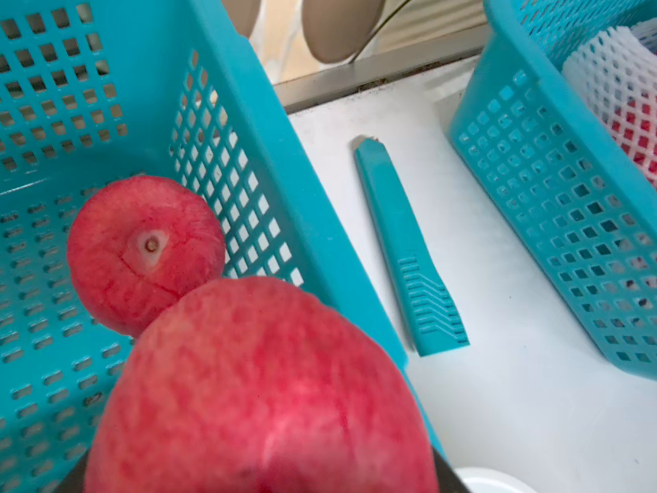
Estimate depth: the round red-pink bare apple at column 263, row 429.
The round red-pink bare apple at column 263, row 429 sits about 6.1 cm away.
Distance of pixel column 158, row 74 from the lens?
Looks like 19.0 cm.
Estimate the distance from the camera to pixel column 535, row 480.
About 25.5 cm from the camera.
For this image, determine the depth of pixel column 57, row 193.
The camera is 20.8 cm from pixel column 57, row 193.
How far into the scene is pixel column 646, row 312, counting from the camera?
About 24.1 cm.
